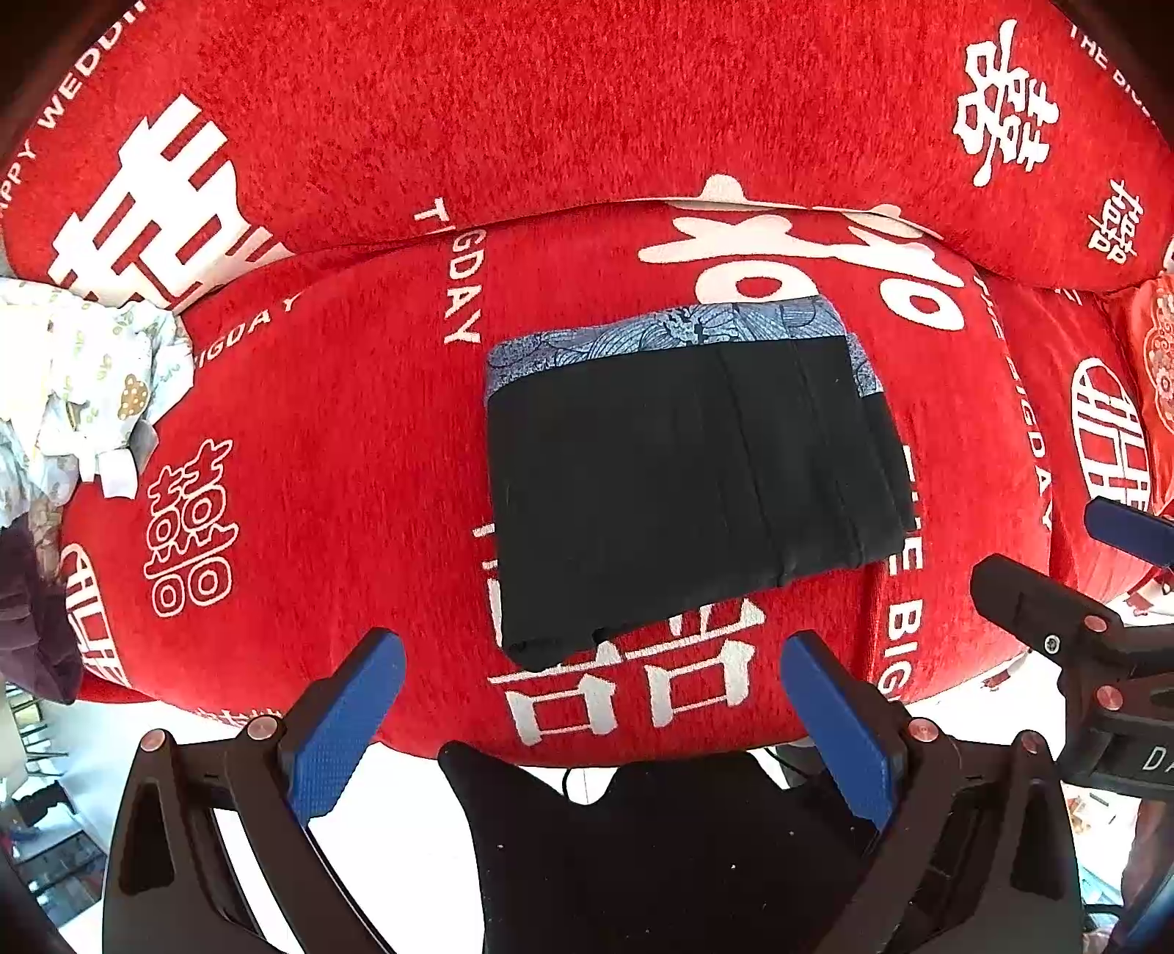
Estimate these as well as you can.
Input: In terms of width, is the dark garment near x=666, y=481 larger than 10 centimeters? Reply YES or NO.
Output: YES
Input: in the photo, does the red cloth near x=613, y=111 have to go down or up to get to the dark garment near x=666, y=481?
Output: down
